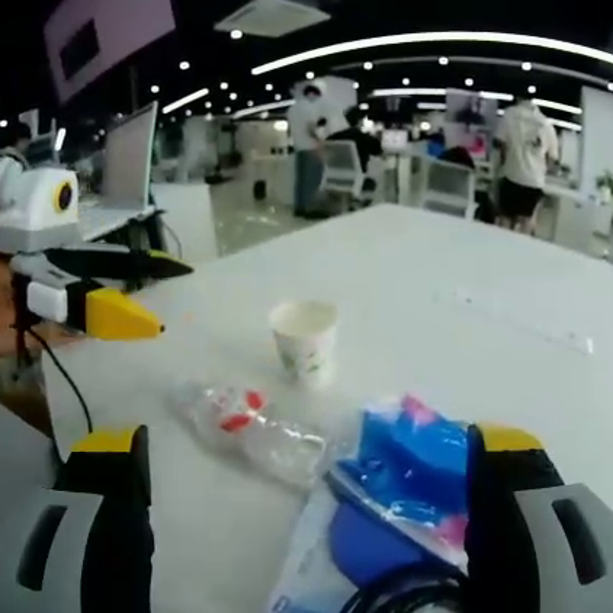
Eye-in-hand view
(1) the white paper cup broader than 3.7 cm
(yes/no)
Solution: Yes.
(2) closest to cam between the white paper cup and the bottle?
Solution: The bottle is closer.
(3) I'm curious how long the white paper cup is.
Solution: close to 9.2 cm
